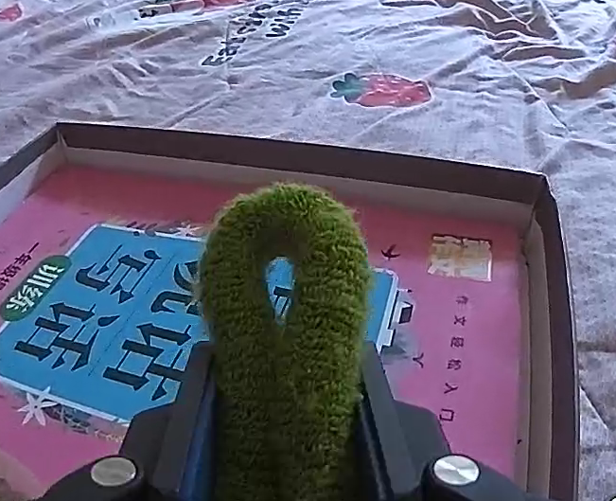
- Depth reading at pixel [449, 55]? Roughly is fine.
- 48 cm
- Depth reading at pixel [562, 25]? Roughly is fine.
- 54 cm
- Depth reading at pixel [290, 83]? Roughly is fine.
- 44 cm
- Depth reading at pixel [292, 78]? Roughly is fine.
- 44 cm
